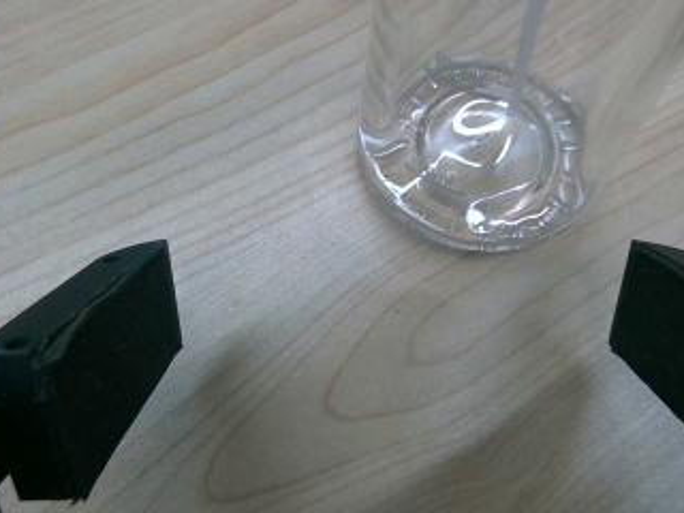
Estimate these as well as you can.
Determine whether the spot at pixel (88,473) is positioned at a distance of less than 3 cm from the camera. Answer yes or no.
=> No.
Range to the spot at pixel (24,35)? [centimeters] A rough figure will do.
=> 15
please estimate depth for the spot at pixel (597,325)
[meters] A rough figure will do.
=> 0.11
